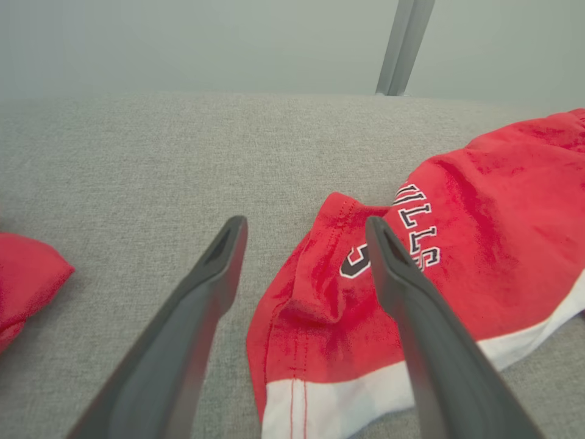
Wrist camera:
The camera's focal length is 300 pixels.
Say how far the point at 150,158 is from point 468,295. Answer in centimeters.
22.9 centimeters

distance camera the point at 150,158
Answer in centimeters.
23.1 centimeters

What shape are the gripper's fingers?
Long and narrow, with rounded tips

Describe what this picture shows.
Two dark gripper fingers reach over a grey fabric-like surface where a red cloth with white edging and white lettering lies, with another piece of red cloth at the left edge and a pale wall behind.

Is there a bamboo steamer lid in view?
No, there isn't one.

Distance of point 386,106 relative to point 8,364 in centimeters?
36.1 centimeters

